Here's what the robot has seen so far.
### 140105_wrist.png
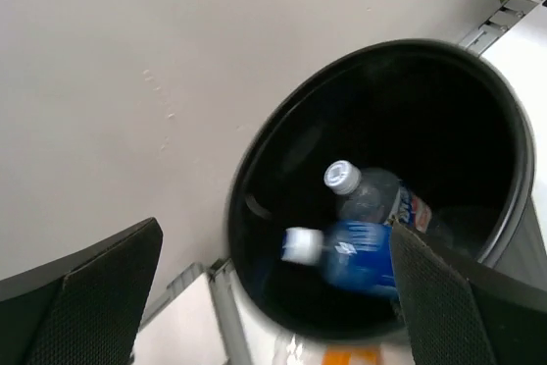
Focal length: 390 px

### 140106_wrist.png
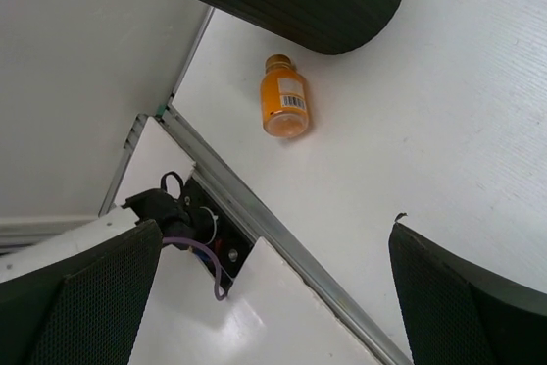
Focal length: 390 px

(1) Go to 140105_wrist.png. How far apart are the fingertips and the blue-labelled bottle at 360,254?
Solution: It measures 0.182 m.
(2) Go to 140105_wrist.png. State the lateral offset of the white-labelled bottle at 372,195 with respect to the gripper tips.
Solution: Best guess: 0.085 m right.
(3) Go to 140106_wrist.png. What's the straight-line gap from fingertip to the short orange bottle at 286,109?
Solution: 0.370 m away.
